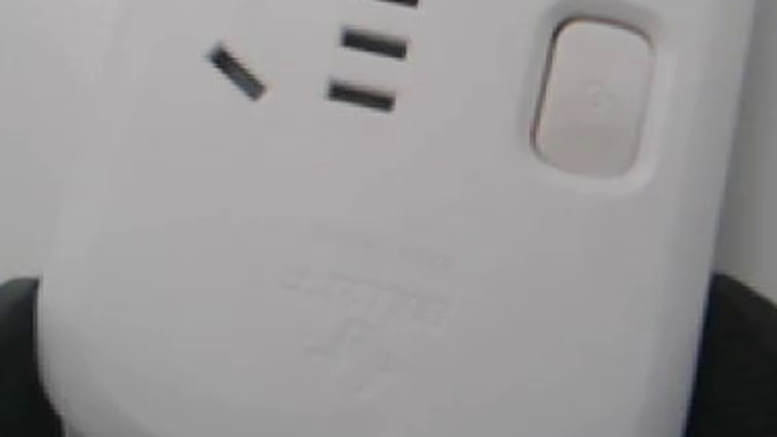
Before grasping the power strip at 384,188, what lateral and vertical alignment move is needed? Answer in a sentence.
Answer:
For the TCP to aim directly at the power strip at 384,188, the required in-plane correction is 0.001 m right and 0.027 m up.
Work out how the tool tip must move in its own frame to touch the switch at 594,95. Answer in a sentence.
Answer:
The arm brings its fingertips to the switch at 594,95 by translating the gripper 0.024 m right, 0.035 m up and 0.005 m forward.
